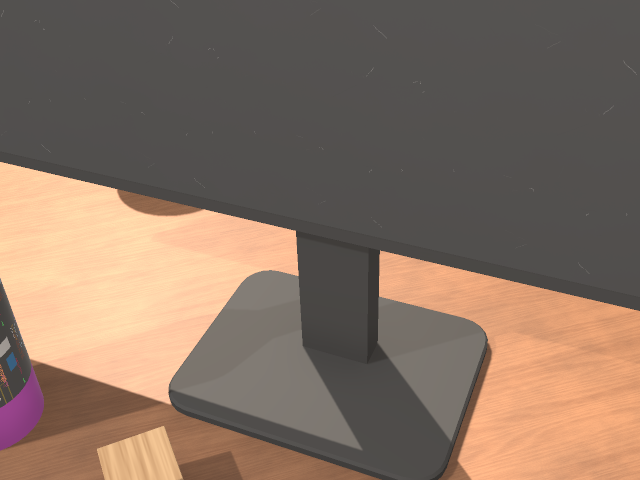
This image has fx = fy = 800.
### Give the depth of the monitor at <353, 171> relative to the camera. Report lengths in metres. Digits only.
0.510

### If I'm looking through this camera, how far away is point <21, 343> in metres? Digits only.
0.578

### Find the depth of point <462, 284>. Report lengths in metres. Digits only.
0.715

### please estimate depth for point <110, 118>
Report lengths in metres. Digits only.
0.566

